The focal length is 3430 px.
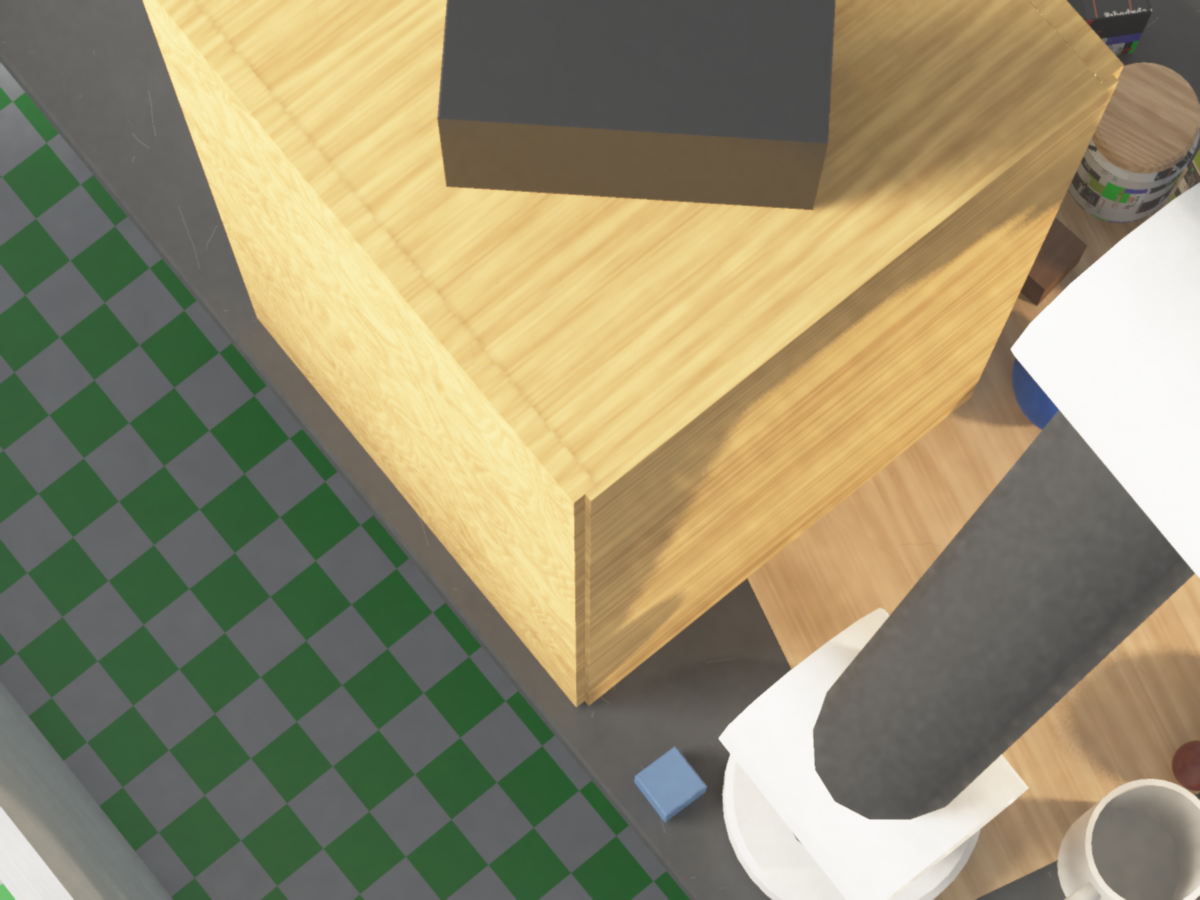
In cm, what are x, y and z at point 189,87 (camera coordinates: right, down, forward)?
(-17.6, -15.5, 146.8)

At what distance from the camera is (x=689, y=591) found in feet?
5.737

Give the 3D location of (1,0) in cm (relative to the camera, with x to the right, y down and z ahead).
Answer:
(-33.9, -25.4, 193.9)

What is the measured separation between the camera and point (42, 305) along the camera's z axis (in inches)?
105.15

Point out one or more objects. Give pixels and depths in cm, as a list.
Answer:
- block [670,784]: 181.5 cm

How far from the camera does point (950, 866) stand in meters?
1.798

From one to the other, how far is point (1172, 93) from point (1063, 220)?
11.9 centimetres

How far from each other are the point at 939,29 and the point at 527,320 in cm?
20.4

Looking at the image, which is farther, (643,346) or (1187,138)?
(1187,138)

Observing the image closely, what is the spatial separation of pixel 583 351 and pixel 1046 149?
0.684 ft

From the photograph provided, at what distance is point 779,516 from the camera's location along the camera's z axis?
1.749m

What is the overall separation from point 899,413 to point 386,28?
46.5 cm

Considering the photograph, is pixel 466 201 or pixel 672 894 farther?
pixel 672 894

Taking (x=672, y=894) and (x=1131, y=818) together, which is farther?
(x=672, y=894)

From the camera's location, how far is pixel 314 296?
5.239ft

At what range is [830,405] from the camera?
155.4 cm

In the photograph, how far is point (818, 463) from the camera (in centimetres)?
168.6

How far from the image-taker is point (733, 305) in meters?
1.345
